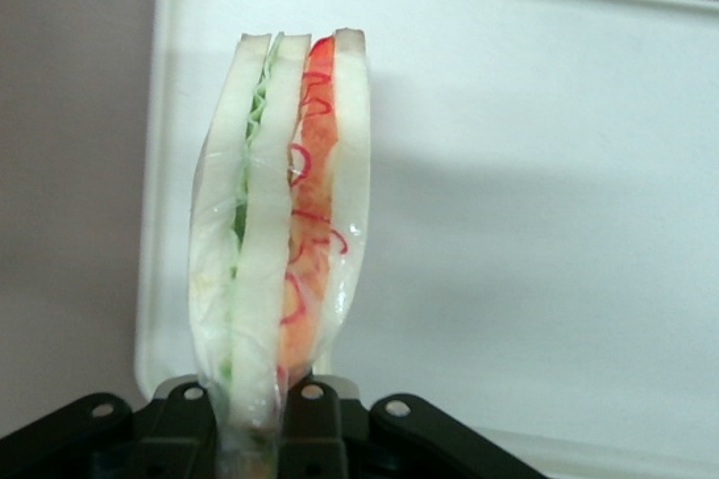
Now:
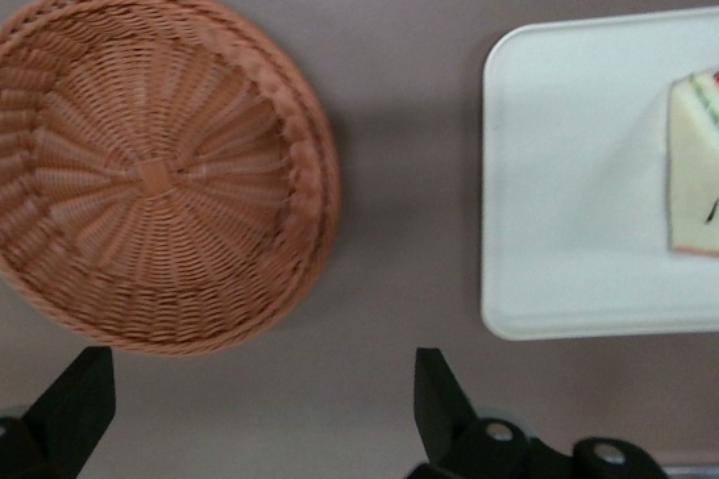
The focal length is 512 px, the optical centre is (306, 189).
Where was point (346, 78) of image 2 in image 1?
out of view
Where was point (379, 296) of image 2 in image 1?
[1, 315]
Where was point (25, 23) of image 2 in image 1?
out of view
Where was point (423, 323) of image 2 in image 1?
[62, 368]
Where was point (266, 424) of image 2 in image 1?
out of view
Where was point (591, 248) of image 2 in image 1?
hidden
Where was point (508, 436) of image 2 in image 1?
on the gripper
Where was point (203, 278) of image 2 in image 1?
out of view
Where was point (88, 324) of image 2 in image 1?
out of view
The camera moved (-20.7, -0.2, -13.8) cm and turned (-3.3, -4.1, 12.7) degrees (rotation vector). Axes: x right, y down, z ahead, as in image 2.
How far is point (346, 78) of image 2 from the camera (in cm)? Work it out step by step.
In image 1: out of view, so can't triangulate
Depth ≈ 40.0 cm
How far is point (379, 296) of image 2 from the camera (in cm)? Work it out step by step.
In image 1: (1, 315)
Lens distortion: small
Without the rotation = (1, 315) rotated by (3.3, 4.1, -12.7) degrees = (82, 337)
Parallax in x = 82 - 379 = -297 px
Pixels from centre = 82 - 306 = -224 px
Depth = (focal length · move right - pixels from centre · move ahead) / parallax = (512 · (-20.7) - (-224) · (-13.8)) / (-297) = (-10598.4 - 3091.2) / (-297) = -13689.6 / (-297) = 46.1 cm
